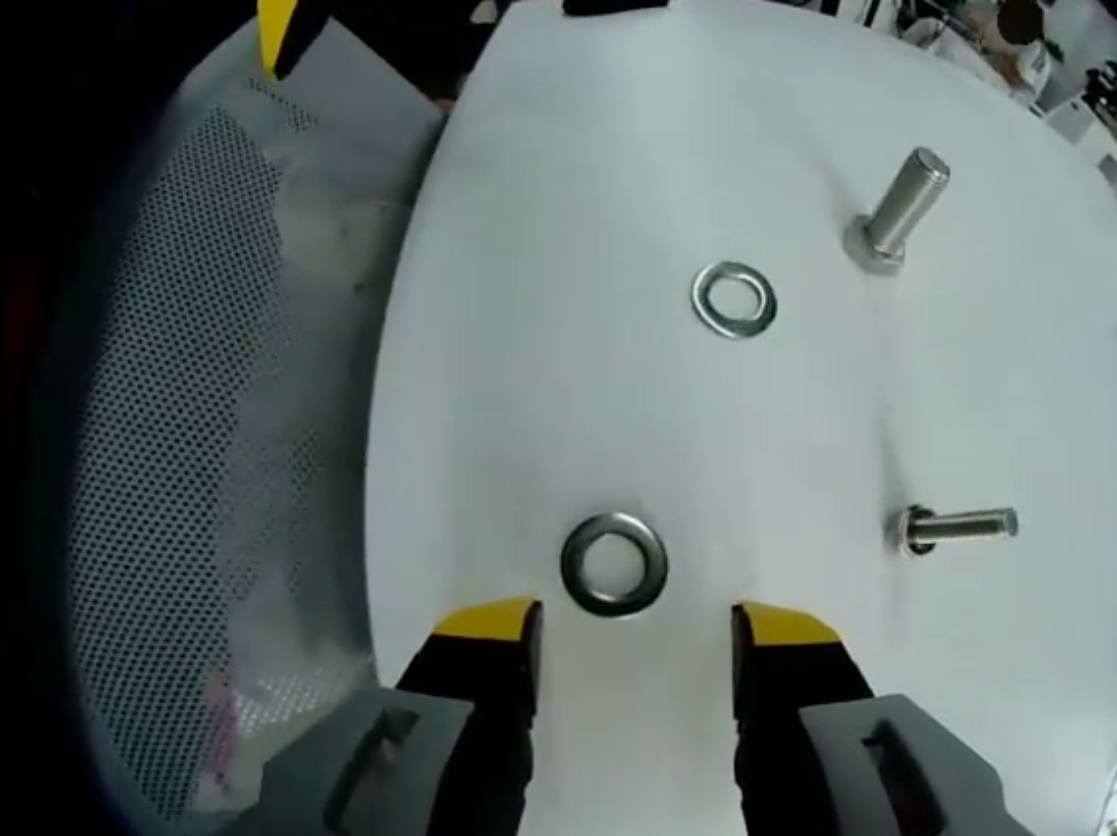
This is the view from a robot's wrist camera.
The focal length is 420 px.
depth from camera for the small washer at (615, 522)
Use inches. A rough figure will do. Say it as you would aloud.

Five inches

